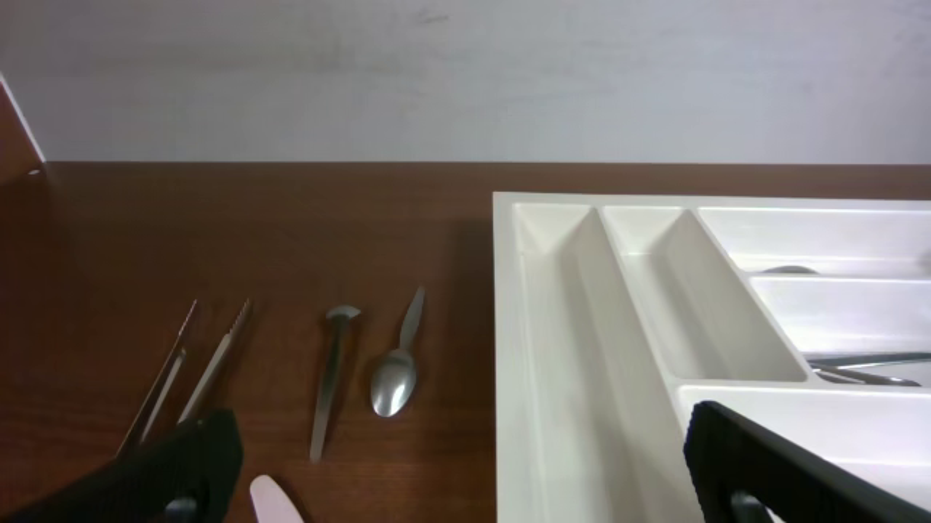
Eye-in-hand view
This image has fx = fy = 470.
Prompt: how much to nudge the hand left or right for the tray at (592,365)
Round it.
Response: 4 in right

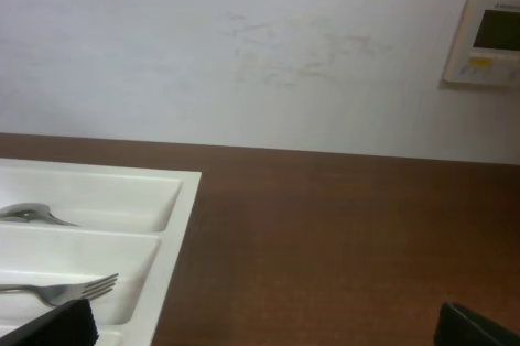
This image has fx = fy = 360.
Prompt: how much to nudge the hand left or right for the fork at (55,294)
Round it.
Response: 7 in left

